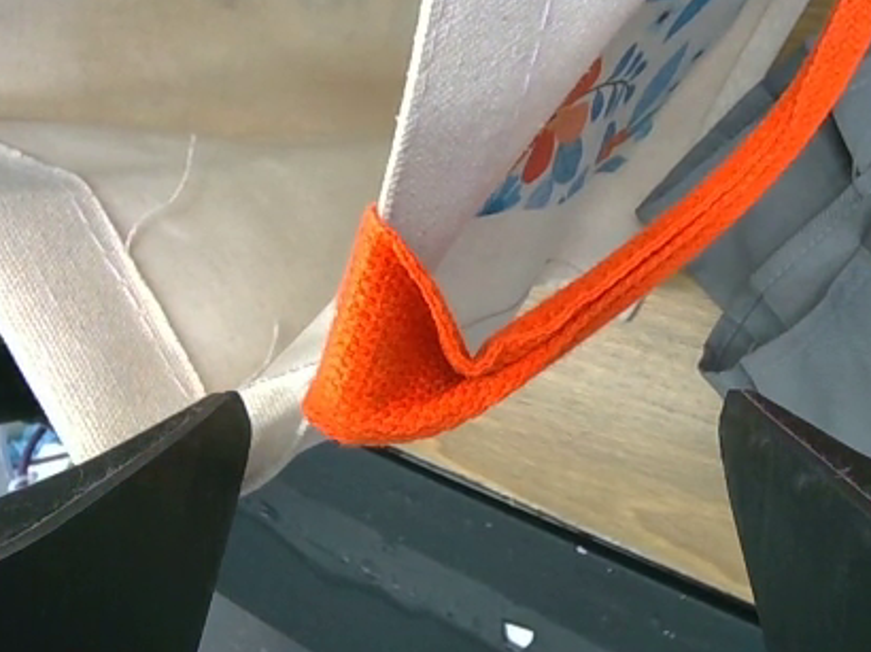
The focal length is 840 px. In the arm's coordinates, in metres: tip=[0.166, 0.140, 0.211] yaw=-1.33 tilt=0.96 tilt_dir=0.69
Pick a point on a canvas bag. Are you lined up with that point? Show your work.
Canvas bag: at (151, 253)
Spot straight below the gripper: (478, 410)
Error right in the picture ≈ -0.081 m
Error up in the picture ≈ 0.029 m
Picture right, in the arm's axes = (cos(yaw), sin(yaw)) = (cos(-1.33), sin(-1.33)) = (0.238, -0.971)
Picture up, in the arm's axes = (-sin(yaw), cos(yaw)) = (0.971, 0.238)
Move = error right × picture right + error up × picture up = -0.081 × (0.238, -0.971) + 0.029 × (0.971, 0.238) = (0.009, 0.086) m
Target = tip + move = (0.166, 0.140) + (0.009, 0.086) = (0.175, 0.226) m
Length of the move = √(0.009² + 0.086²) = 0.086 m
Lined up (within 0.02 m)? 0.086 ≥ 0.02, so no
